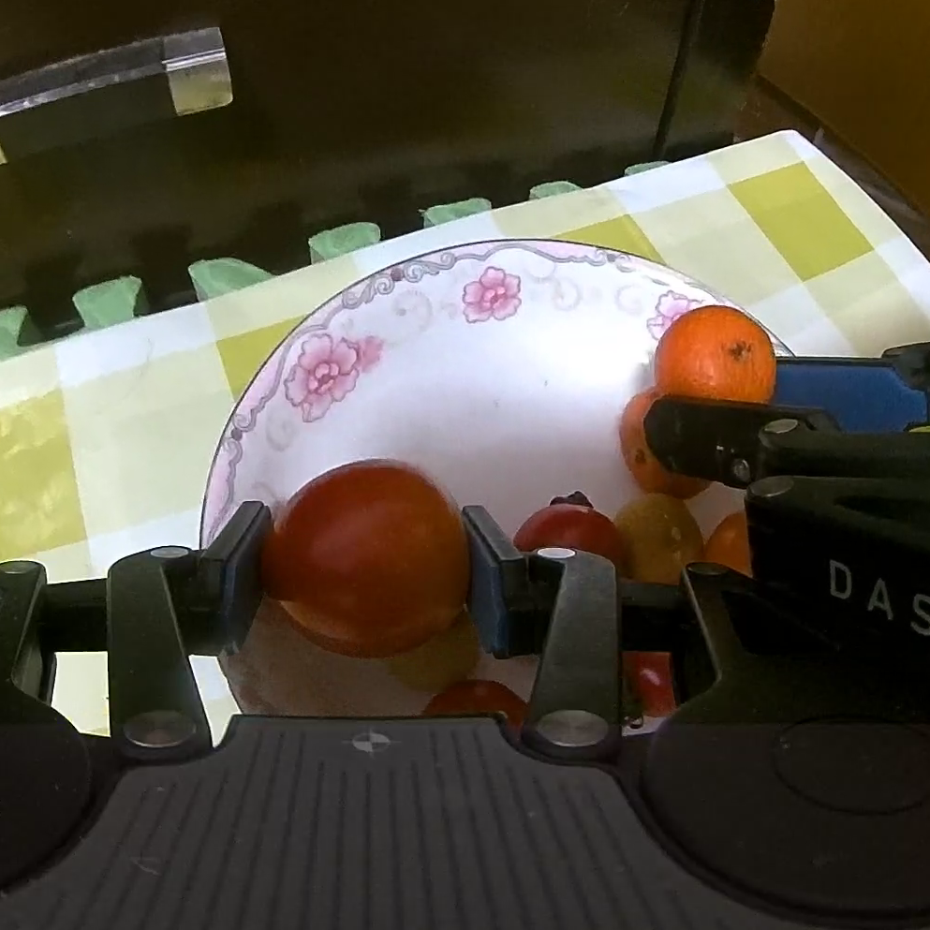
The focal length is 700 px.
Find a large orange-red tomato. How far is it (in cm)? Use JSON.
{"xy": [363, 557], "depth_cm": 12.3}
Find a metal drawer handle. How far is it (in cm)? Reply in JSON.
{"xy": [72, 101], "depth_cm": 17.9}
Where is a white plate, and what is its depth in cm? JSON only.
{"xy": [489, 367], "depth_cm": 21.6}
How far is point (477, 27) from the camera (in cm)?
21.9
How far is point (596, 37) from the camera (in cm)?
23.5
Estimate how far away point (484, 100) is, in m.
0.244
